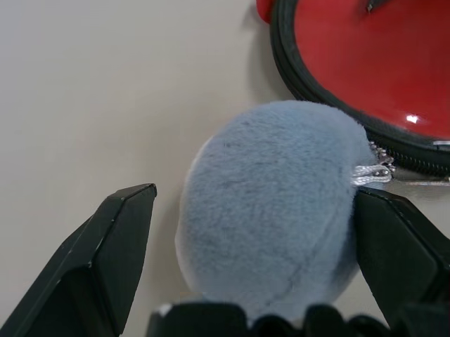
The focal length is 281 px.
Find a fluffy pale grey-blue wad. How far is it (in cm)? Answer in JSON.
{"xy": [271, 215], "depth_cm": 7.9}
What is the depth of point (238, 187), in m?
0.084
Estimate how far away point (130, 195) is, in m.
0.082
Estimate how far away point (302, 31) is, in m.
0.155
